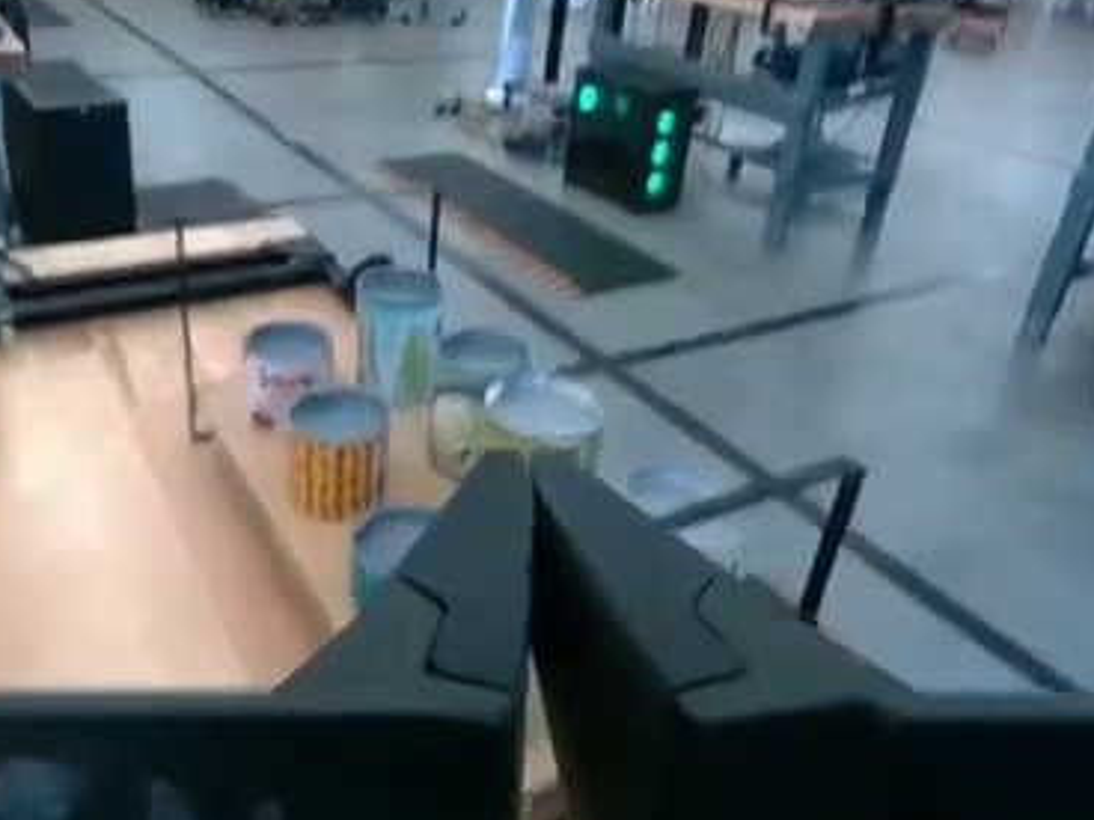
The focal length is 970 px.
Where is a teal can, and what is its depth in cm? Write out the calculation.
Position in the image: (399, 292)
Edges: (398, 268), (398, 408)
Apparent size = 408 - 268 = 140 px
Physical size ≈ 10.3 cm
Distance = focal length · physical size / apparent size = 970 · 10.3 / 140 = 71.4 cm
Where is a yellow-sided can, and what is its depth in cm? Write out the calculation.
Position in the image: (340, 417)
Edges: (337, 387), (337, 521)
Apparent size = 521 - 387 = 134 px
Physical size ≈ 8.4 cm
Distance = focal length · physical size / apparent size = 970 · 8.4 / 134 = 60.8 cm
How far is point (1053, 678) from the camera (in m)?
1.743
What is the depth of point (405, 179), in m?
4.116
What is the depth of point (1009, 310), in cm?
325.9
